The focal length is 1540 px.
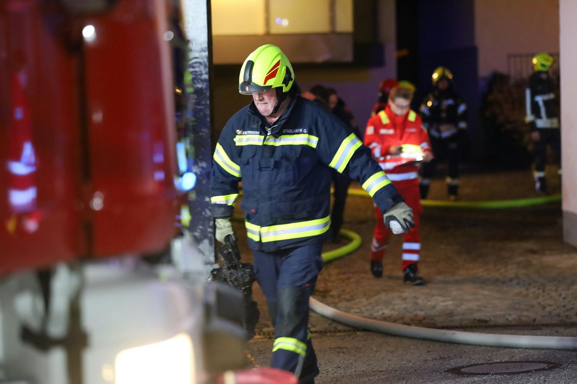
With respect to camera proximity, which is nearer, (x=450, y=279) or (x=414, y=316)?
(x=414, y=316)

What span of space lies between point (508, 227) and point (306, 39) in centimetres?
1565

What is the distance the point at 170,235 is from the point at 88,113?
453mm

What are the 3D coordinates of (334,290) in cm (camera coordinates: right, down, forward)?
(39, 83, 1288)

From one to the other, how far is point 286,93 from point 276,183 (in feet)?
1.59

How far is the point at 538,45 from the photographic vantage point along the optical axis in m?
36.0

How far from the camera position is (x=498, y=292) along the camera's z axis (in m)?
12.4

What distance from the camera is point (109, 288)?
346cm

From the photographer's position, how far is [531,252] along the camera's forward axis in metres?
15.4

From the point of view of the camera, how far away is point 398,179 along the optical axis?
12.7 m

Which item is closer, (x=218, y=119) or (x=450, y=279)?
(x=450, y=279)

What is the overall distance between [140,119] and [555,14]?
3346 centimetres

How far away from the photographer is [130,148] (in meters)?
3.42

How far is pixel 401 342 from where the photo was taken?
9.80m

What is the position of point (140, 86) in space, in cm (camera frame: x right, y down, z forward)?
(-33, -24, 343)

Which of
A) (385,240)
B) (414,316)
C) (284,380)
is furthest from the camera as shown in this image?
(385,240)

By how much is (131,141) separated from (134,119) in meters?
0.05

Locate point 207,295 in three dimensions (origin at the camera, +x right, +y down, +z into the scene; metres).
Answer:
(-0.21, 0.27, 4.03)

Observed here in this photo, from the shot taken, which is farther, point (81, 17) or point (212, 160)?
point (212, 160)

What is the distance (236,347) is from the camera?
13.1 feet

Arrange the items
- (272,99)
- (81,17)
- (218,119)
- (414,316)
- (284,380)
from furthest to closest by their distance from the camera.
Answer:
(218,119) > (414,316) > (272,99) > (284,380) > (81,17)

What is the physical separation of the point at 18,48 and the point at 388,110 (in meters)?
10.2

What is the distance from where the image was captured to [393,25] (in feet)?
117
